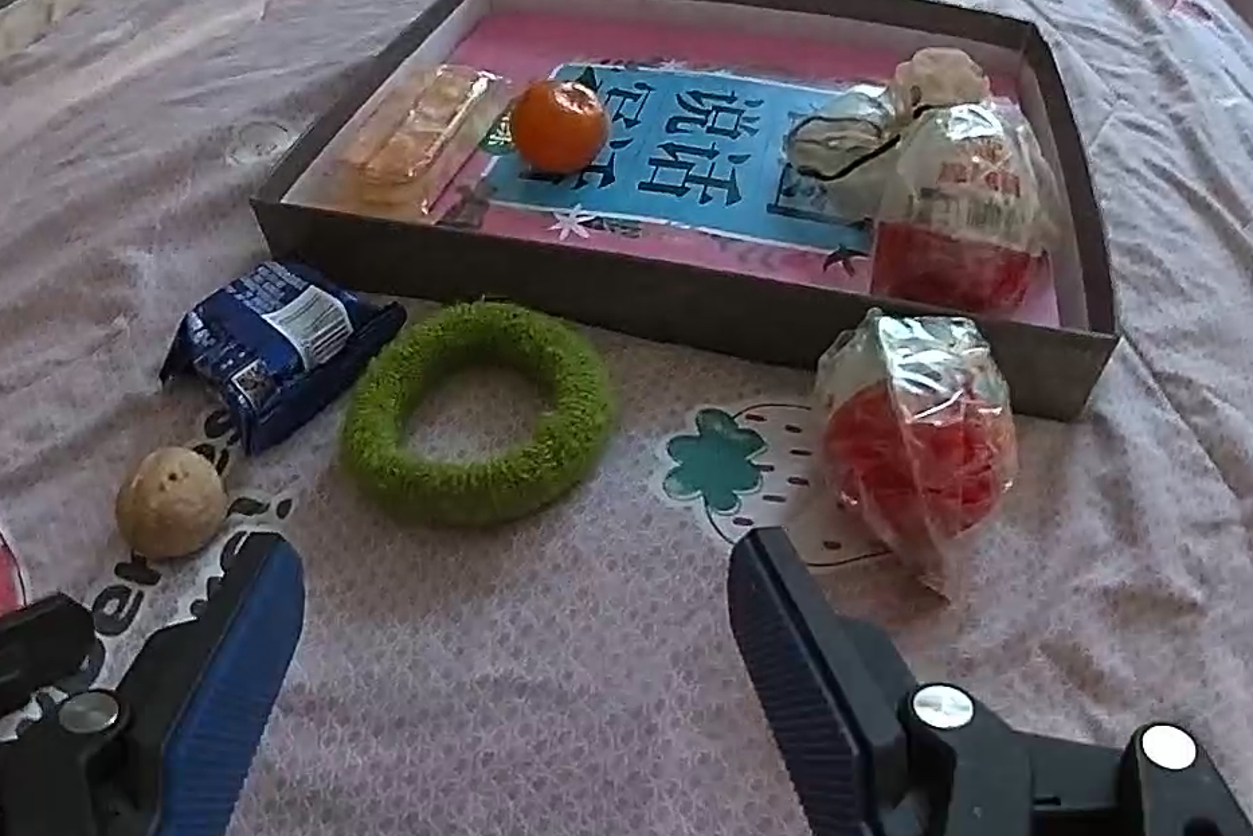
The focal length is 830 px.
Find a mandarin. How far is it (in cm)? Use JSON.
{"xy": [560, 125], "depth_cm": 31.0}
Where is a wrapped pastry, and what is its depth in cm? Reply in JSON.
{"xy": [416, 135], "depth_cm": 31.6}
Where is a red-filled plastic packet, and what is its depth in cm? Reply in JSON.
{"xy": [967, 226], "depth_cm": 20.9}
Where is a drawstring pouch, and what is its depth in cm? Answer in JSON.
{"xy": [860, 145], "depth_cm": 28.1}
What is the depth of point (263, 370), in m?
0.242
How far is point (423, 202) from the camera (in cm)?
30.8
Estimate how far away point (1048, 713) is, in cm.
15.3
